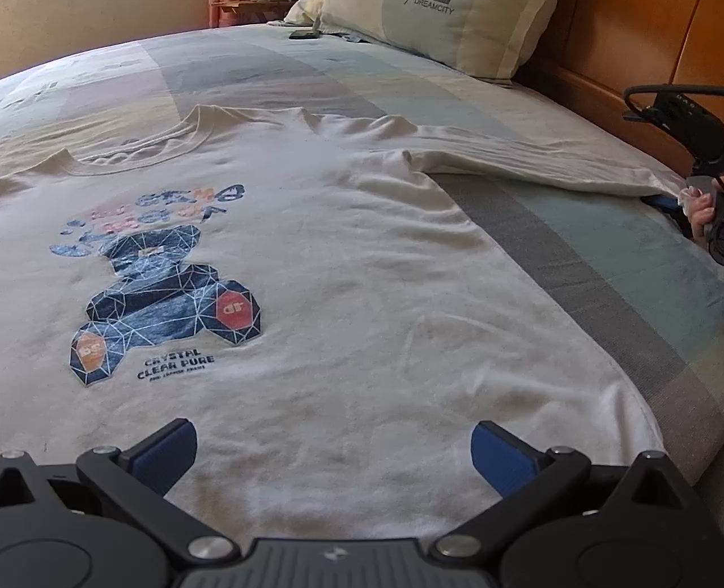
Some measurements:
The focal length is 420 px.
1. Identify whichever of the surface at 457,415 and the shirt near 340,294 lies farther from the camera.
the shirt near 340,294
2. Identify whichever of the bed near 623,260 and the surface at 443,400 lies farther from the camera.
the bed near 623,260
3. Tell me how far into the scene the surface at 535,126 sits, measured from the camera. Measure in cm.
55.9 centimetres
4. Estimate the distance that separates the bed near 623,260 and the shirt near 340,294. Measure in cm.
25.1 centimetres
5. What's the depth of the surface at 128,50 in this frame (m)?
0.911 metres
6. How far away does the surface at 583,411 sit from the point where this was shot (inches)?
7.4 inches
